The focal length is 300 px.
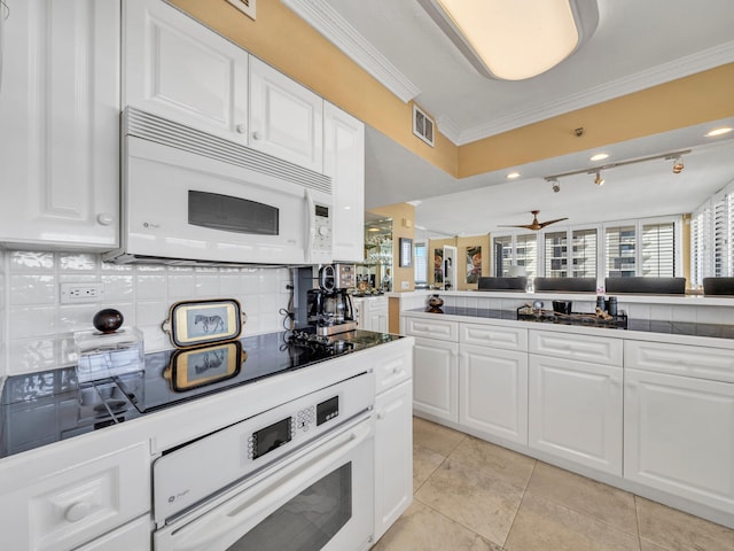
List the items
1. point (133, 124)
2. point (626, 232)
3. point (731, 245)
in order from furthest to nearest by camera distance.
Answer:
point (626, 232) > point (731, 245) > point (133, 124)

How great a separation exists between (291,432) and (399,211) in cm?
426

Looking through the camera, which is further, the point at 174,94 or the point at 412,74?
the point at 412,74

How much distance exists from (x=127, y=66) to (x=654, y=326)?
2869 mm

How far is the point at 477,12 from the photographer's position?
1.29 meters

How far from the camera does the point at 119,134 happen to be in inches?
35.7

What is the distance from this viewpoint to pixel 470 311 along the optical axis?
2.62 m

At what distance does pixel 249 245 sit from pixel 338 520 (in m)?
1.14

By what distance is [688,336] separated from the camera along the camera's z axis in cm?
157

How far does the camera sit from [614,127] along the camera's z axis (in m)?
1.99

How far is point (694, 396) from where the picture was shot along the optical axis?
157cm

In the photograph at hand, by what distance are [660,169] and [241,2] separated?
4.69 meters

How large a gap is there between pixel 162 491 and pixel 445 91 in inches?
96.2

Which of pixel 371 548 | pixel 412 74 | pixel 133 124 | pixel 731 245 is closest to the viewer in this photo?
pixel 133 124

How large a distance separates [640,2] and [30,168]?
2.45m

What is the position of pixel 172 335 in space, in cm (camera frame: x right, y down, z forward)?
(-84, 26, 129)

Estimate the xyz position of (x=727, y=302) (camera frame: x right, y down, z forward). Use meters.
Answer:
(2.23, 0.17, 1.83)

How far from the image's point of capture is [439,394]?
248 cm

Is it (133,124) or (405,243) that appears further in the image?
(405,243)

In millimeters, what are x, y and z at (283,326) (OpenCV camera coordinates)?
(-481, 295, 1714)

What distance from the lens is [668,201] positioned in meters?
5.16

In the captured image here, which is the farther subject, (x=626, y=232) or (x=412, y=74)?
(x=626, y=232)

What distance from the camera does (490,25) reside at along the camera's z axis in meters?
1.36
